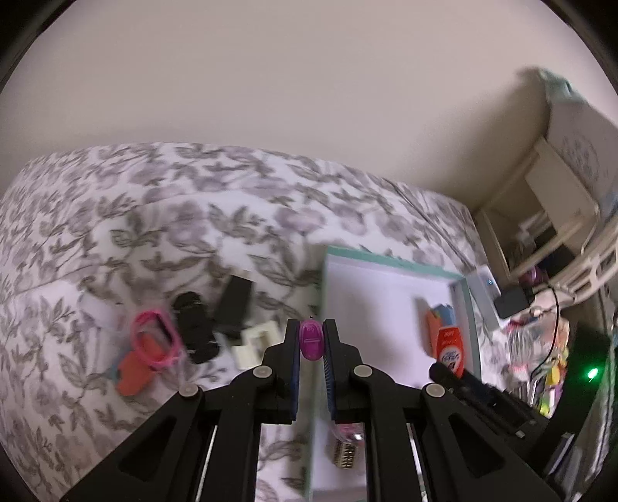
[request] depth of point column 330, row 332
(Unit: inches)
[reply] 4.1
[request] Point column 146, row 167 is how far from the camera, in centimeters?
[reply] 31.2
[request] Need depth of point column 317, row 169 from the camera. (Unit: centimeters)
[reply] 38.7
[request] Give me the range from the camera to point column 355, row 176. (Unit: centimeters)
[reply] 39.9
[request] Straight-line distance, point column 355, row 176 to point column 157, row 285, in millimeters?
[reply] 356
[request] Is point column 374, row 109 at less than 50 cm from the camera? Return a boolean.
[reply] True
